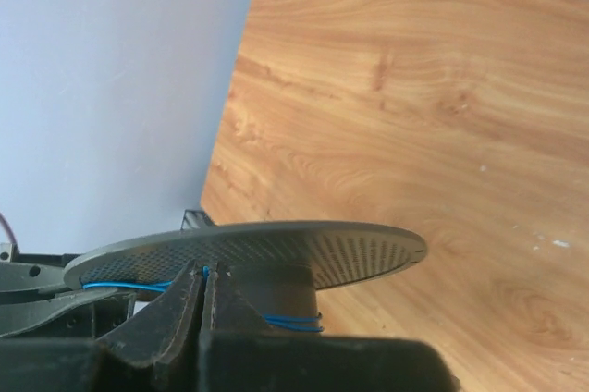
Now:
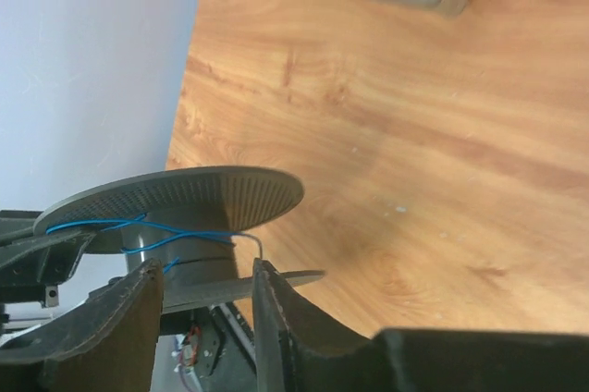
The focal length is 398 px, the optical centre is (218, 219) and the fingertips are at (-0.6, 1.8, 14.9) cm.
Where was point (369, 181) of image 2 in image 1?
[507, 206]
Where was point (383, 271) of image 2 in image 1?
[531, 316]
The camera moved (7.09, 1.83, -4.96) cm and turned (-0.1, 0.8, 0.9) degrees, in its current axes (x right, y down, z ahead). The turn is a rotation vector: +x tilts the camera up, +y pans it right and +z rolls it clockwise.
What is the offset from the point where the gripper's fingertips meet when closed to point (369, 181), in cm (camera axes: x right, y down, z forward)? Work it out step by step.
In image 1: (507, 206)
Lens distortion: small
With the camera's turn undone = (507, 206) rotated by (0.1, -0.8, -0.9) degrees = (498, 201)
Shift in x = 498 - 369 = 129 px
Pixels from centre = 498 - 218 = 280 px
Depth = (focal length × move right - pixels from centre × move ahead) / shift = (398 × 7.09 - 280 × (-4.96)) / 129 = (2821.82 - (-1388.8)) / 129 = 4210.62 / 129 = 32.6 cm
Right of the camera = (x - centre x) × depth / focal length = (369 - 218) × 32.6 / 398 = 12.4 cm
Down from the camera = (y - centre y) × depth / focal length = (181 - 219) × 32.6 / 398 = -3.1 cm
Offset = (right, down, depth) - fingertips = (12.4, -3.1, 32.6) - (-0.6, 1.8, 14.9) = (13.0, -4.9, 17.7) cm
If I closed now, would that point be between the fingertips? no
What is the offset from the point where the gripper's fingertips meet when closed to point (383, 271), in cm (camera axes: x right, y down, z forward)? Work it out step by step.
In image 1: (531, 316)
Lens distortion: small
With the camera's turn undone = (531, 316) rotated by (0.1, -0.8, -0.9) degrees = (523, 309)
Shift in x = 523 - 383 = 140 px
Pixels from centre = 523 - 218 = 305 px
Depth = (focal length × move right - pixels from centre × move ahead) / shift = (398 × 7.09 - 305 × (-4.96)) / 140 = (2821.82 - (-1512.8)) / 140 = 4334.62 / 140 = 31.0 cm
Right of the camera = (x - centre x) × depth / focal length = (383 - 218) × 31.0 / 398 = 12.9 cm
Down from the camera = (y - centre y) × depth / focal length = (271 - 219) × 31.0 / 398 = 4.1 cm
Offset = (right, down, depth) - fingertips = (12.9, 4.1, 31.0) - (-0.6, 1.8, 14.9) = (13.5, 2.3, 16.1) cm
If I closed now, would that point be between the fingertips? no
